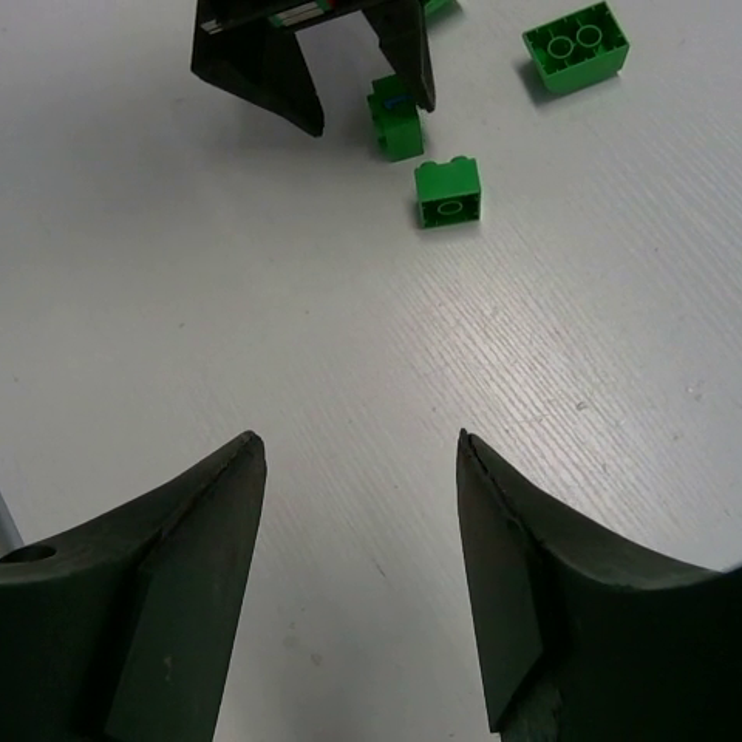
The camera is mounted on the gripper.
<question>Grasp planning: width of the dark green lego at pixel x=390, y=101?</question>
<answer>0.025 meters</answer>
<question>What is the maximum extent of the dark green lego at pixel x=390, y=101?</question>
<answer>0.042 meters</answer>
